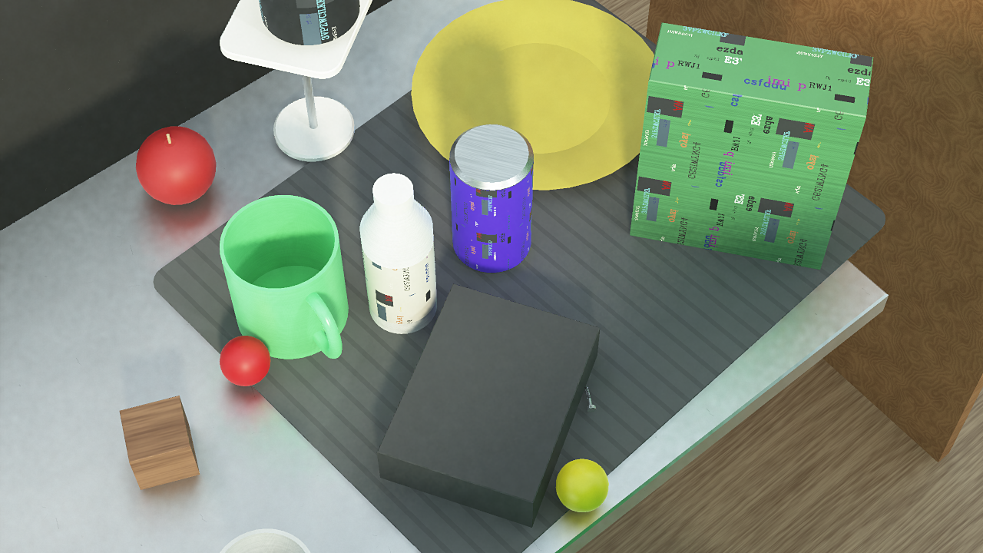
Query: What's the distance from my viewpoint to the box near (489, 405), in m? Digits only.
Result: 1.2
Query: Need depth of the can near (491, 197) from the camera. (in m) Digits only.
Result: 1.2
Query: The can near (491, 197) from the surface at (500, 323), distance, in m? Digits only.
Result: 0.1
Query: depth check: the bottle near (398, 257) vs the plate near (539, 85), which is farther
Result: plate
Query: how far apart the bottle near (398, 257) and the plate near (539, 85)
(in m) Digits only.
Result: 0.3
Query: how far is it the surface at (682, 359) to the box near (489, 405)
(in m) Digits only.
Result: 0.2
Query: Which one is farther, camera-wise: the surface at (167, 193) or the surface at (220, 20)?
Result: surface at (220, 20)
